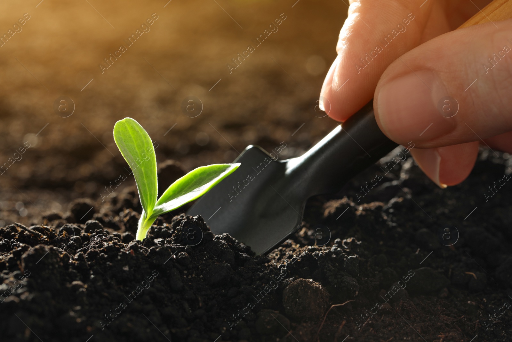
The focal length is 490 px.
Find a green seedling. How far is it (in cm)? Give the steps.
Position in the image: (148, 179)
Endpoints: (114, 139), (193, 199)
Size in the image = sqrt((193 - 114)^2 + (199 - 139)^2) = 99 px
True size ≈ 2.0 cm
Distance from the camera = focal length * true size / size in the image = 490 * 2.0 / 99 = 9.9 cm
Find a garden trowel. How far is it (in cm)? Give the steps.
Position in the image: (288, 182)
Endpoints: (210, 227), (380, 131)
Size in the image = sqrt((380 - 210)^2 + (227 - 131)^2) = 195 px
True size ≈ 4.6 cm
Distance from the camera = focal length * true size / size in the image = 490 * 4.6 / 195 = 11.6 cm
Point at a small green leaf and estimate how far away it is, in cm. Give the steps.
Position in the image: (139, 159)
Endpoints: (126, 117), (150, 215)
Size in the image = sqrt((150 - 126)^2 + (215 - 117)^2) = 101 px
True size ≈ 2.0 cm
Distance from the camera = focal length * true size / size in the image = 490 * 2.0 / 101 = 9.7 cm
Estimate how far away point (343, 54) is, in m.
0.121
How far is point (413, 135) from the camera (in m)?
0.101
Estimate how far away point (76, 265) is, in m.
0.085
